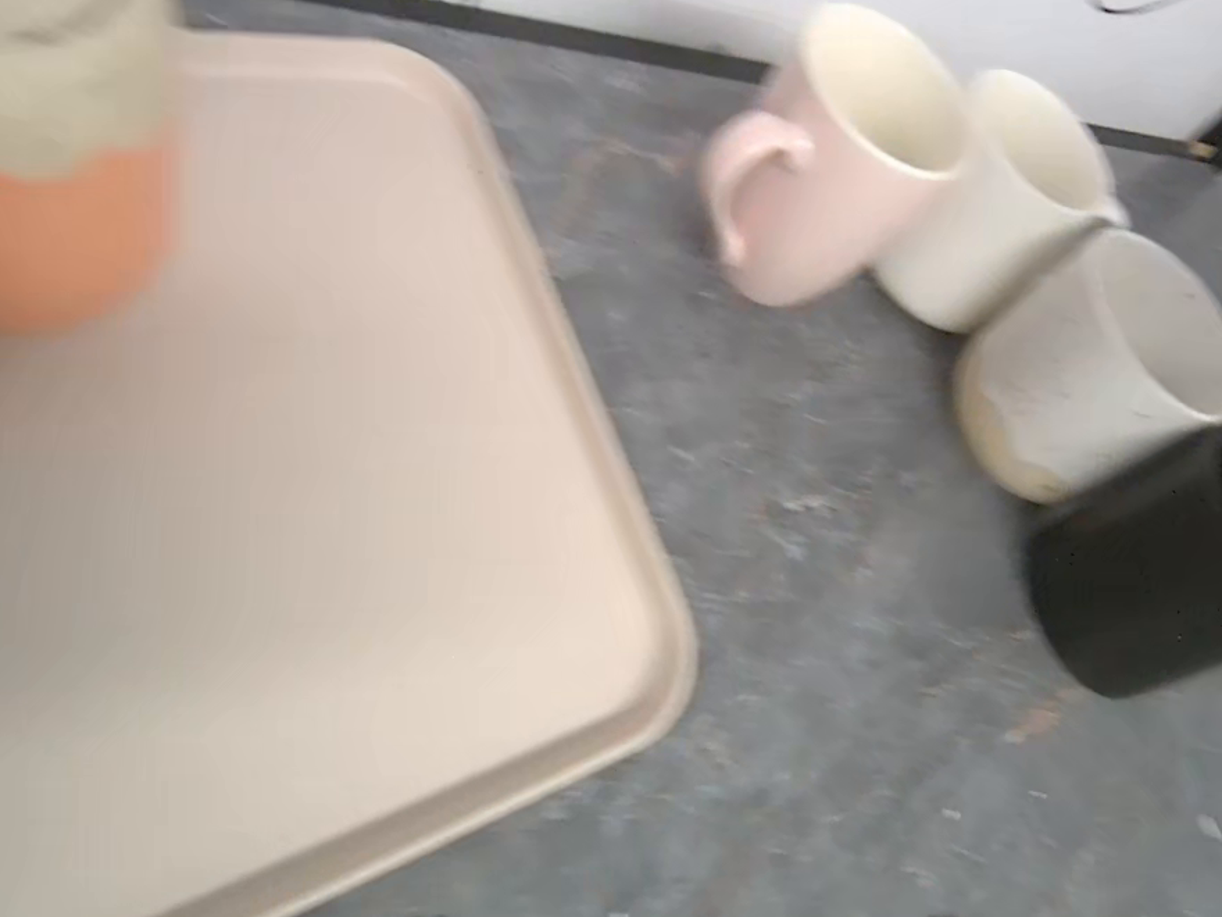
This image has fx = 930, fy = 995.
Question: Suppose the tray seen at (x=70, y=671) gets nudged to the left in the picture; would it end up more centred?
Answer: No.

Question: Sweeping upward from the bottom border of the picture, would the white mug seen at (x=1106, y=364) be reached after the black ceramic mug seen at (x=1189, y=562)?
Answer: Yes.

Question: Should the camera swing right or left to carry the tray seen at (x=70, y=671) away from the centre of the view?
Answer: Right.

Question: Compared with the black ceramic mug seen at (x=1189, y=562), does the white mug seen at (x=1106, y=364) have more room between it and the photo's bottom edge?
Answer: Yes.

